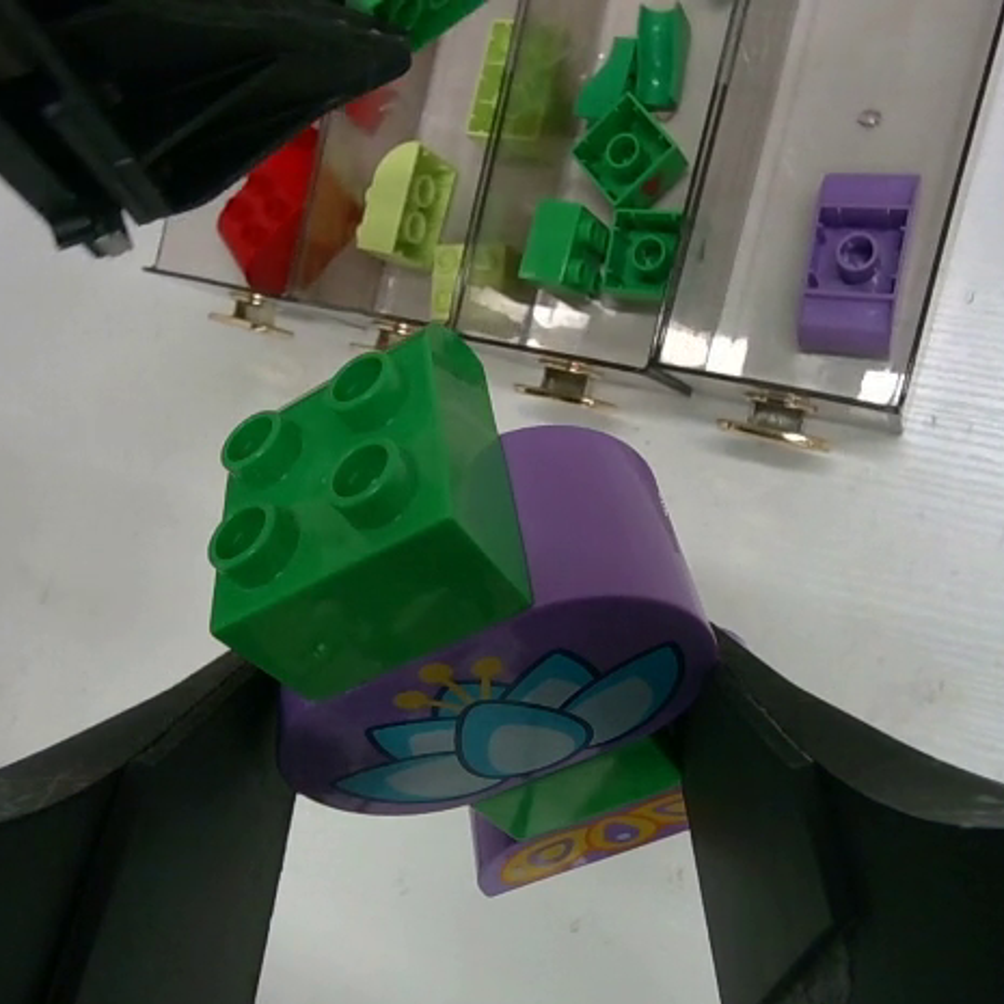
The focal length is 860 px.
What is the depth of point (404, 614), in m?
0.097
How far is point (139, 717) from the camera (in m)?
0.099
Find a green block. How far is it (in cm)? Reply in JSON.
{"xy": [368, 545], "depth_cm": 9.1}
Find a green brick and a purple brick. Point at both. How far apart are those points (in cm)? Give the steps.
Green brick: pixel (635, 771), depth ~ 13.9 cm
Purple brick: pixel (866, 210), depth ~ 28.8 cm
Offset across the image ~ 17.7 cm
Depth offset = 28.8 - 13.9 = 14.9 cm
Distance = sqrt(offset across the image**2 + depth offset**2) = sqrt(17.7**2 + 14.9**2) = 23.1 cm
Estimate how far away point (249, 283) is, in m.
0.398
